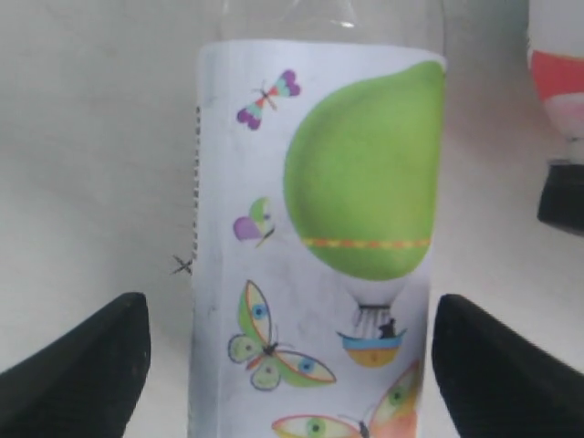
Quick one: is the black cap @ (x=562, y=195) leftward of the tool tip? No
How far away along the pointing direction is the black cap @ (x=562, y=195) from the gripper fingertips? About 0.5 in along the axis.
